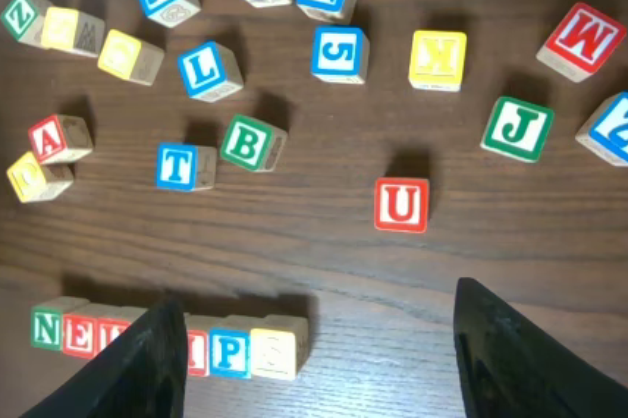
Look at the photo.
The red-framed cube near <402, 192>: nearer than 11 cm to the end effector's fingertips? Reply YES or NO.
Answer: NO.
Robot, how far forward along the gripper's pointing direction is the yellow-edged block near <40, 182> from your fingertips, in centimeters? Reply in plain English.
Answer: Still 24.6 cm.
For the fingers to point straight at the yellow block near <437, 50>, how much horizontal and vertical travel is needed, in centimeters? Reply in plain English.
Answer: Adjust 7.6 cm right and 1.0 cm up.
